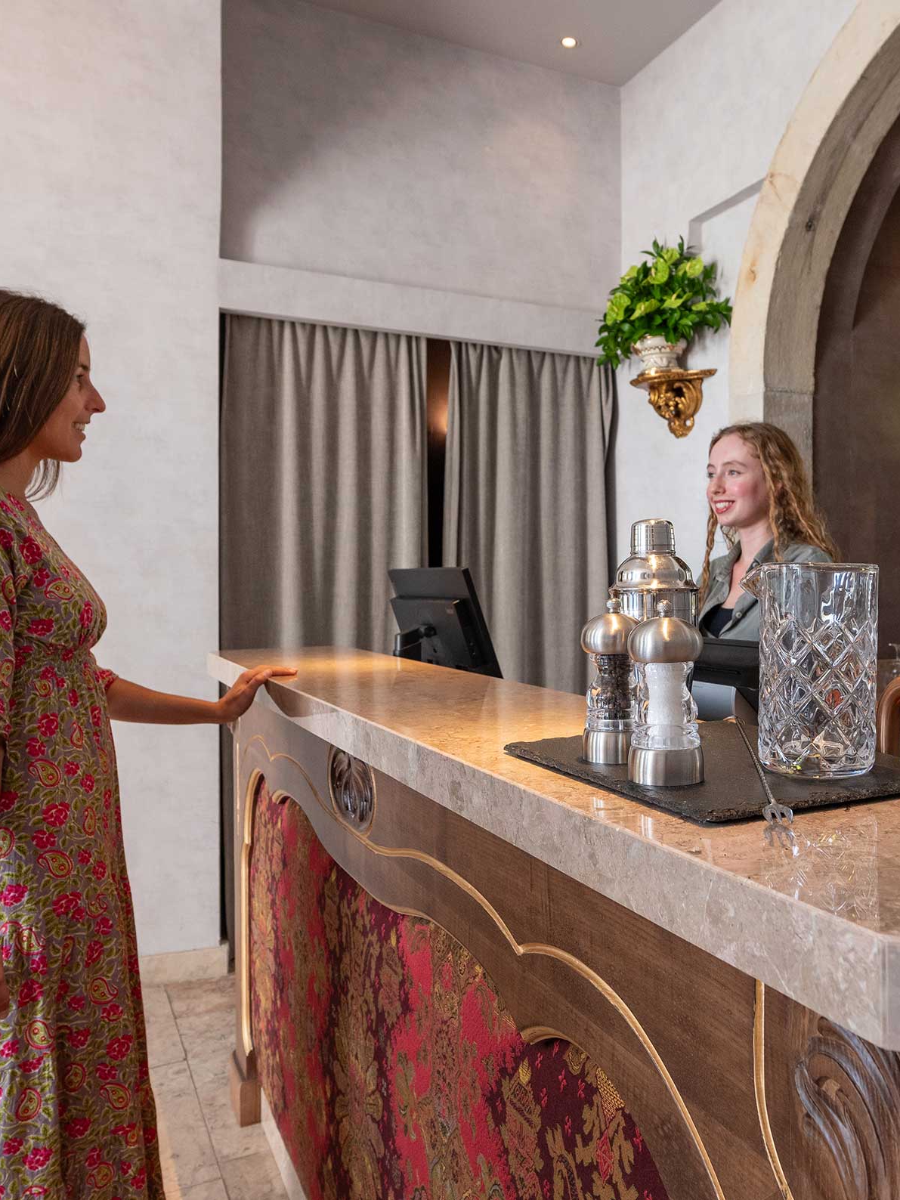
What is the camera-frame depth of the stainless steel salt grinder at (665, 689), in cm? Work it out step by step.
Edges: (669, 592), (669, 787)
Physical span parallel to the image plane: about 18.0 cm
Span in pixels = 787 - 592 = 195 px
Focal length: about 1050 px
Distance = focal length * physical span / span in pixels = 1050 * 18.0 / 195 = 96.9 cm
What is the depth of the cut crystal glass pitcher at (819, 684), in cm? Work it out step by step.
Edges: (814, 561), (814, 779)
Physical span parallel to the image plane: about 20.0 cm
Span in pixels = 779 - 561 = 218 px
Distance = focal length * physical span / span in pixels = 1050 * 20.0 / 218 = 96.3 cm
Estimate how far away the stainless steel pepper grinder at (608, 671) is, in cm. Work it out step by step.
Edges: (613, 597), (602, 764)
Physical span parallel to the image plane: about 17.5 cm
Span in pixels = sqrt((613 - 602)^2 + (764 - 597)^2) = 167 px
Distance = focal length * physical span / span in pixels = 1050 * 17.5 / 167 = 110.0 cm
